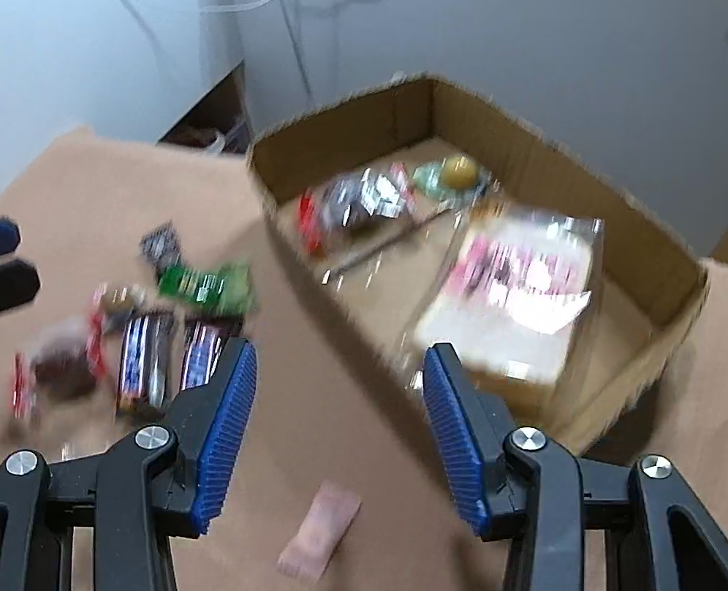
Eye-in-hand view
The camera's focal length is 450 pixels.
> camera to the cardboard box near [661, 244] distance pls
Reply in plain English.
Roughly 22.1 centimetres from the viewpoint.
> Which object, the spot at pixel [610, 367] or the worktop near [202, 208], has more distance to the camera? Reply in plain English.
My answer is the worktop near [202, 208].
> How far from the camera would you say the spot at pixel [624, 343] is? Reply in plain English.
24.4 centimetres from the camera.
